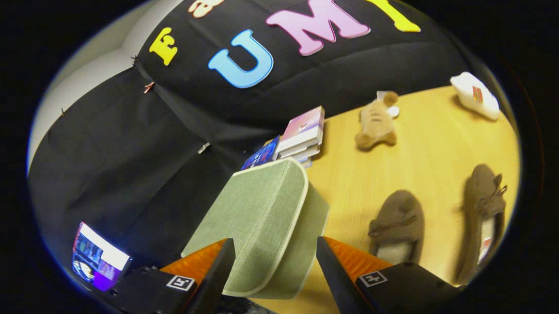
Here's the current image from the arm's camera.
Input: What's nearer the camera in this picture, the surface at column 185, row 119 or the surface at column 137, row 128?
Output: The surface at column 137, row 128 is closer.
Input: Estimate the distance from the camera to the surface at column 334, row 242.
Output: Depth: 12.0 cm.
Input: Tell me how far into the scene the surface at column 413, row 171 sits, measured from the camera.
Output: That's 28.8 cm.
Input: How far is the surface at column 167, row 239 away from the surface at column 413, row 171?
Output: Estimated: 118.2 cm.
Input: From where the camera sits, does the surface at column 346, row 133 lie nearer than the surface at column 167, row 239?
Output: yes
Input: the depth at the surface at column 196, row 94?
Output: That's 92.3 cm.
